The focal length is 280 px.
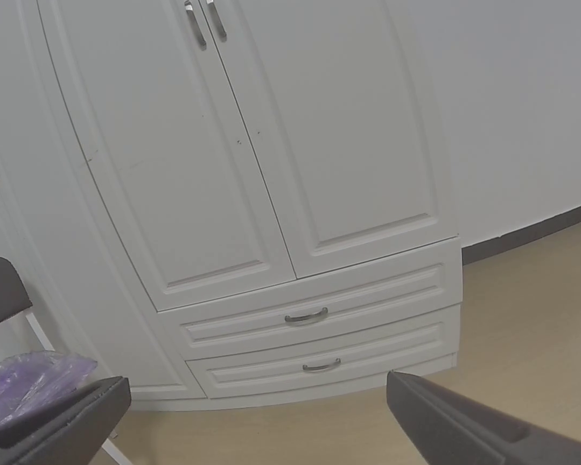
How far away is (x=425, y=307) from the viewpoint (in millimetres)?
669

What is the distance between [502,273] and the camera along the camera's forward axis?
109.0cm

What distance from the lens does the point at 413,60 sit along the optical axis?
49.5 cm

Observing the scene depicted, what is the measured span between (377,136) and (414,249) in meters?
0.266

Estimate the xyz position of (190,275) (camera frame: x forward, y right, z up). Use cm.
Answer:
(66.1, -24.8, -10.8)

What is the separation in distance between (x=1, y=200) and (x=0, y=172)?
0.092 m

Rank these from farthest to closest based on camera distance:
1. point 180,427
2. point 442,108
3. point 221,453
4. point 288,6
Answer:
1. point 442,108
2. point 180,427
3. point 221,453
4. point 288,6

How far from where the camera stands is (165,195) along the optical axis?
59.4 cm

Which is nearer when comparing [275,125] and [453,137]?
[275,125]

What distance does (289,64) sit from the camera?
50.5 cm

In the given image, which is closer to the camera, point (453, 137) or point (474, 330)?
point (474, 330)

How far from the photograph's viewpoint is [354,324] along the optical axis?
689mm

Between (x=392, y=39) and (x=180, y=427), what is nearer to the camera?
(x=392, y=39)

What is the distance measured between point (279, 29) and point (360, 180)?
1.140 ft

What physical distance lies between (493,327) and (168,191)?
110.8 centimetres

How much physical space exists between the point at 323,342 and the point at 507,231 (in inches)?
44.33

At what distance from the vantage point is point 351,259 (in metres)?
0.636

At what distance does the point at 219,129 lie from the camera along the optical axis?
54.7 cm

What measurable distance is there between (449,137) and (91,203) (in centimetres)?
129.6

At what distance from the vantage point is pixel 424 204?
1.943 feet

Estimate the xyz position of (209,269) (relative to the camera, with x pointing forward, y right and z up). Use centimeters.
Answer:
(65.4, -19.5, -8.9)

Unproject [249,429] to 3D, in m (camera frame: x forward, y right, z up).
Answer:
(0.750, -0.113, -0.616)

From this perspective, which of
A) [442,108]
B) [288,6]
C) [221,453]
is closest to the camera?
[288,6]
